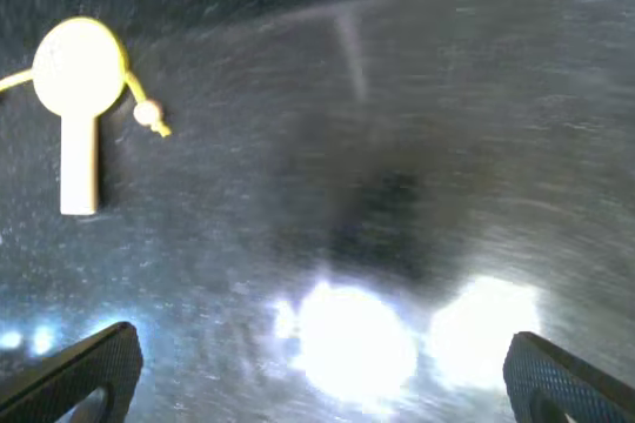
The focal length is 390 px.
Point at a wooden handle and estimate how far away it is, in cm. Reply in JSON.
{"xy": [78, 125], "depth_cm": 19.3}
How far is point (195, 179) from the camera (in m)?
0.197
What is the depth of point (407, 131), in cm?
18.2
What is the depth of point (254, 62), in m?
0.190
